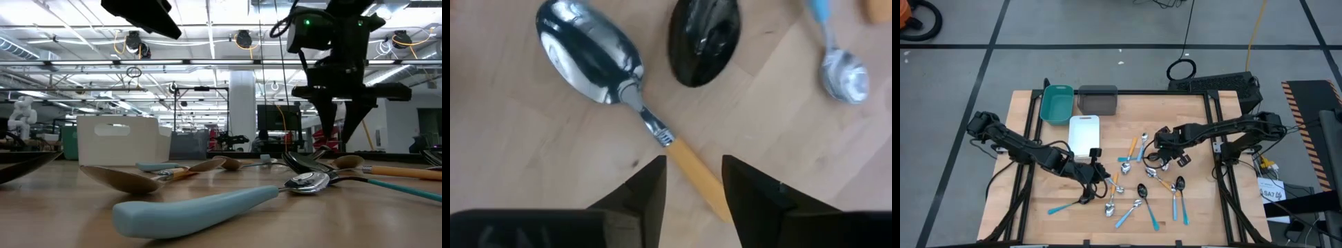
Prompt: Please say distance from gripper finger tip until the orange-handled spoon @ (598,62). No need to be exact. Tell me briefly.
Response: Around 7 centimeters to the orange-handled spoon @ (598,62).

